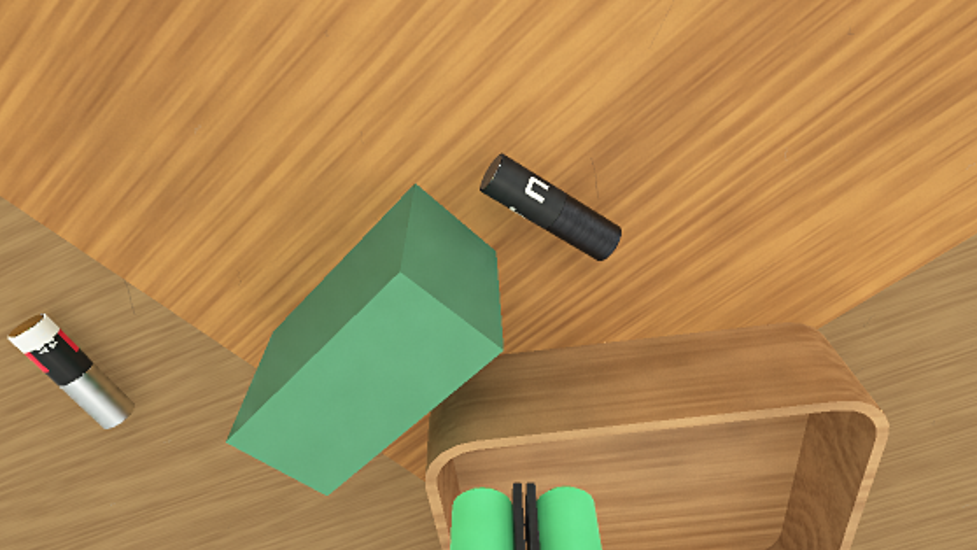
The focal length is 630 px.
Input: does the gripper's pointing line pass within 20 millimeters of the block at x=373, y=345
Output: No.
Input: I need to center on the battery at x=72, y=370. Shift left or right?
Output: Left.
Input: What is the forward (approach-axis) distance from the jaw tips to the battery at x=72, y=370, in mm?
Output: 98 millimeters.
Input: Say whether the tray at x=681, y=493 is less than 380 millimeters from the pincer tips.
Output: Yes.
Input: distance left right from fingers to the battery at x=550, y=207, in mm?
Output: Right 13 millimeters.
